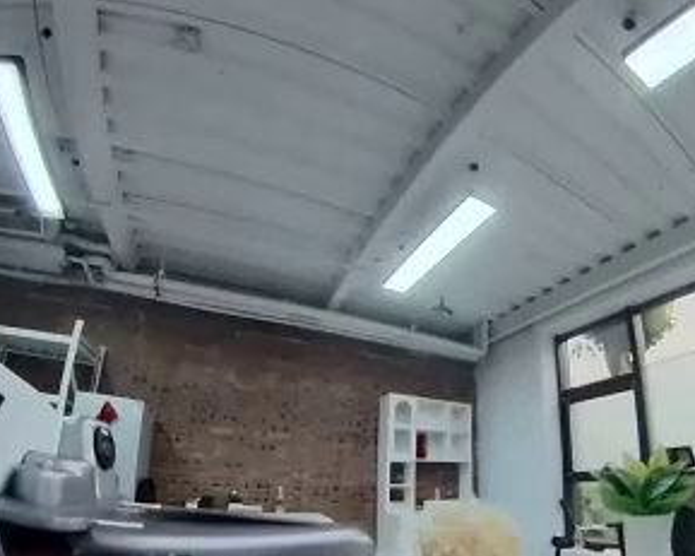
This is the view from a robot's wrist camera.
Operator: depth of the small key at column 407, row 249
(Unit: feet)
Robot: small key not found
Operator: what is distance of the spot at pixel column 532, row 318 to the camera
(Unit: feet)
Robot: 11.1
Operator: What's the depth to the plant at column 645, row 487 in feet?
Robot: 1.1
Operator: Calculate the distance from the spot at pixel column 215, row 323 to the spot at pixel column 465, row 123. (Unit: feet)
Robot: 9.4
